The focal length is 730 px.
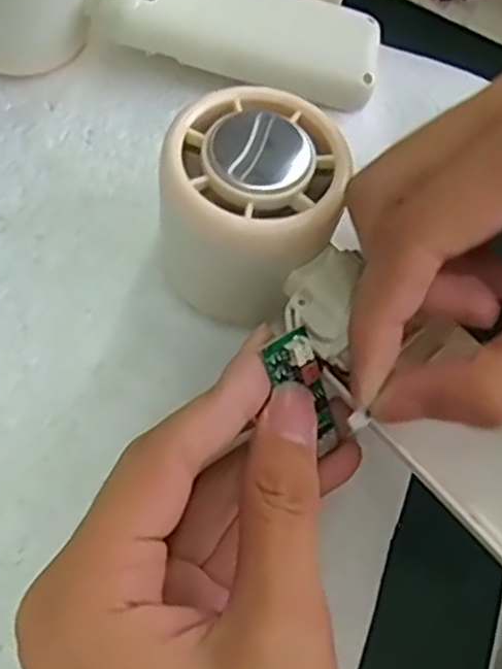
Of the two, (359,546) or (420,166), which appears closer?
(420,166)

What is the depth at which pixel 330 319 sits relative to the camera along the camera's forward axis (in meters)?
0.212

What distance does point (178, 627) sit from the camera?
166mm

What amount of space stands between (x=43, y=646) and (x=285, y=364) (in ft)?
0.293

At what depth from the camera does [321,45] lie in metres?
0.274

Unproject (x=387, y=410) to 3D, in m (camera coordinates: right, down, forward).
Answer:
(0.036, 0.020, 0.196)

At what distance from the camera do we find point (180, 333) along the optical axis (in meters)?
0.246

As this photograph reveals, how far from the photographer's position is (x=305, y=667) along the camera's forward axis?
0.534 ft

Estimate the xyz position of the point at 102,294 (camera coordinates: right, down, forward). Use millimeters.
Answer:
(-51, -14, 249)

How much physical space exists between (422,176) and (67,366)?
127mm

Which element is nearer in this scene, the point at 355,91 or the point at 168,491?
the point at 168,491

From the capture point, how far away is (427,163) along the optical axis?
0.620 feet

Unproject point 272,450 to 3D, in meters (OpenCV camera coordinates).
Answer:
(0.005, 0.030, 0.190)

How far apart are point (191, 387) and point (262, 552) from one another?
78mm

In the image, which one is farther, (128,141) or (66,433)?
(128,141)

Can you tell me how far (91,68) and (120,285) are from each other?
0.308 feet

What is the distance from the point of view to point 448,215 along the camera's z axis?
17.6cm

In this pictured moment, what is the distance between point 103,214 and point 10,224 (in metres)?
0.033

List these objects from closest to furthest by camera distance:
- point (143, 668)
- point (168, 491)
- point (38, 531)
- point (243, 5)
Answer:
point (143, 668), point (168, 491), point (38, 531), point (243, 5)

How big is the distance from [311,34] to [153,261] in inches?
4.28

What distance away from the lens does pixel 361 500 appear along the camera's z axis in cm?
23.9

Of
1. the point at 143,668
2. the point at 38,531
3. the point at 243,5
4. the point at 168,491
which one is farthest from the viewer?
the point at 243,5

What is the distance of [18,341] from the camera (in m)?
0.241
